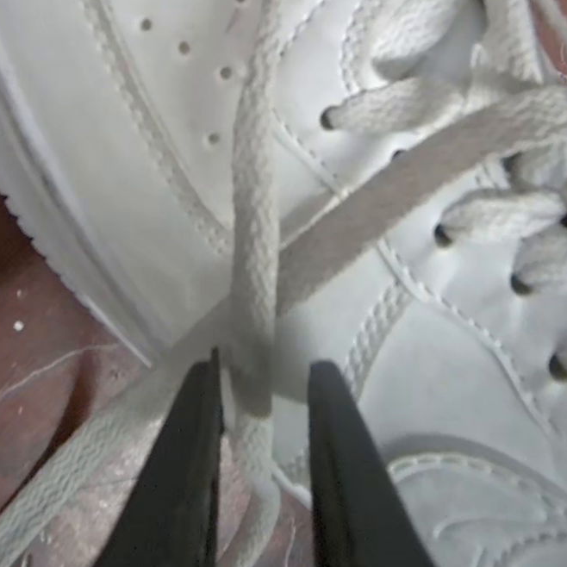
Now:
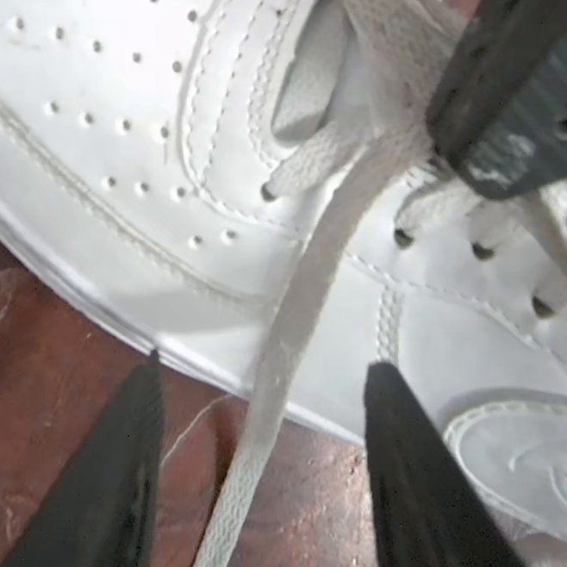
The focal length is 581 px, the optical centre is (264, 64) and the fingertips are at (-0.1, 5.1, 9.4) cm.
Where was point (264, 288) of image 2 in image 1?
[263, 229]
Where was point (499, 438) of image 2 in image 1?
[441, 496]
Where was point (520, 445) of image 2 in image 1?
[460, 511]
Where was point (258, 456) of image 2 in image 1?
[125, 427]
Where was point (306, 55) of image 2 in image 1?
out of view
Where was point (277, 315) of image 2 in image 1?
[260, 269]
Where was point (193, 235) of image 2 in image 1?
[212, 131]
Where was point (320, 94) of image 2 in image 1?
[420, 42]
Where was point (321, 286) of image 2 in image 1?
[345, 254]
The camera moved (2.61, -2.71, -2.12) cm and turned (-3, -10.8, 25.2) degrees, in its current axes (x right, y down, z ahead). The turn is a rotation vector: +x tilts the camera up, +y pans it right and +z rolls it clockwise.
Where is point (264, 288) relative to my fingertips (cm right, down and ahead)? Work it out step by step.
In image 1: (263, 229)
Lens distortion: small
Corrected for the turn = (263, 229) rotated by (3, 10.8, -25.2) degrees = (435, 162)
Disparity in x = 435 - 264 = 171 px
Pixels from centre = 435 - 264 = 171 px
Depth = (focal length × move right - pixels from centre × move ahead) / disparity = (581 × 2.61 - 171 × (-2.12)) / 171 = (1516.41 - (-362.52)) / 171 = 1878.93 / 171 = 11.0 cm
Right of the camera ≈ 0.0 cm
Down from the camera ≈ 4.0 cm
From the fingertips = (right, down, depth) - fingertips = (0.0, 4.0, 11.0) - (-0.1, 5.1, 9.4) = (0.1, -1.1, 1.6) cm
If I closed now, would that point be between the fingertips? no
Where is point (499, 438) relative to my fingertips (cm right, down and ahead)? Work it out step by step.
In image 1: (441, 496)
Lens distortion: small
Corrected for the turn = (441, 496) rotated by (3, 10.8, -25.2) degrees = (738, 347)
Disparity in x = 738 - 499 = 239 px
Pixels from centre = 738 - 264 = 474 px
Depth = (focal length × move right - pixels from centre × move ahead) / disparity = (581 × 2.61 - 474 × (-2.12)) / 239 = (1516.41 - (-1004.88)) / 239 = 2521.29 / 239 = 10.5 cm
Right of the camera ≈ 4.3 cm
Down from the camera ≈ 6.3 cm
From the fingertips = (right, down, depth) - fingertips = (4.3, 6.3, 10.5) - (-0.1, 5.1, 9.4) = (4.4, 1.2, 1.1) cm
If I closed now, would that point be between the fingertips? maybe
